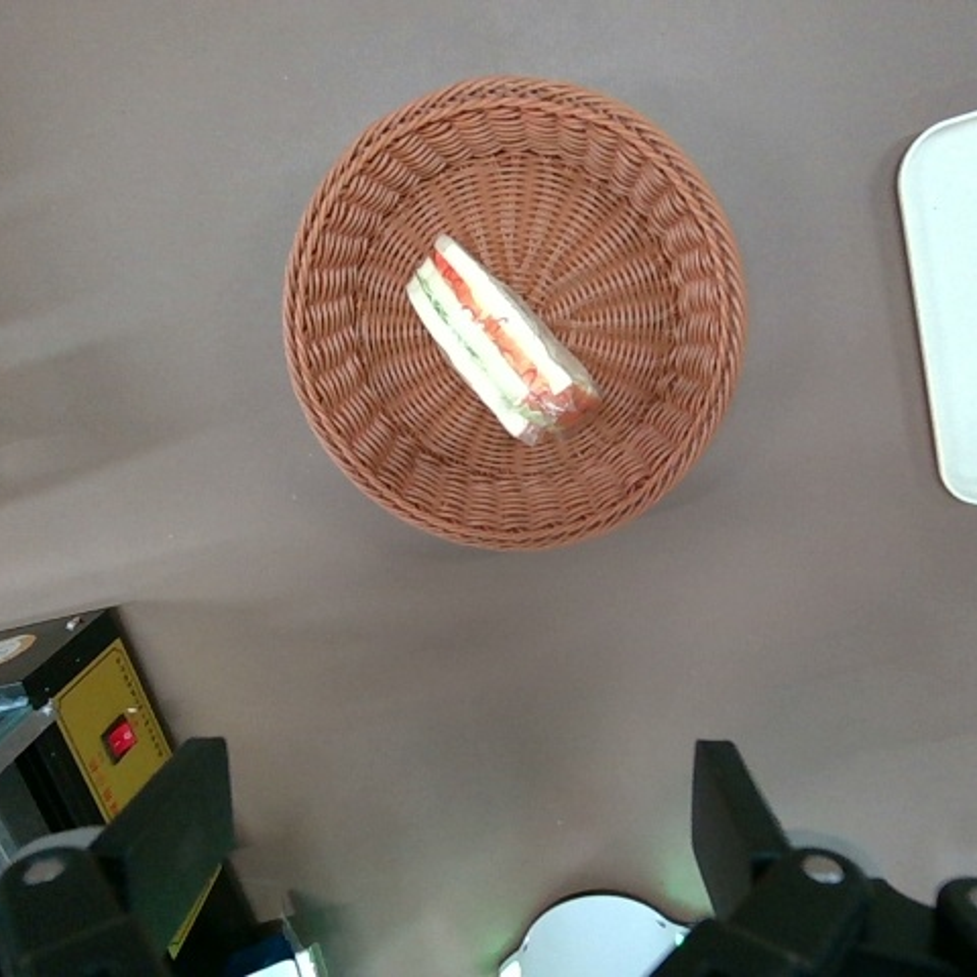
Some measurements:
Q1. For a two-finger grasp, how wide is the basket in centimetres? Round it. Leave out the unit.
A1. 29

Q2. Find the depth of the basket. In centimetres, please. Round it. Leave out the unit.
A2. 51

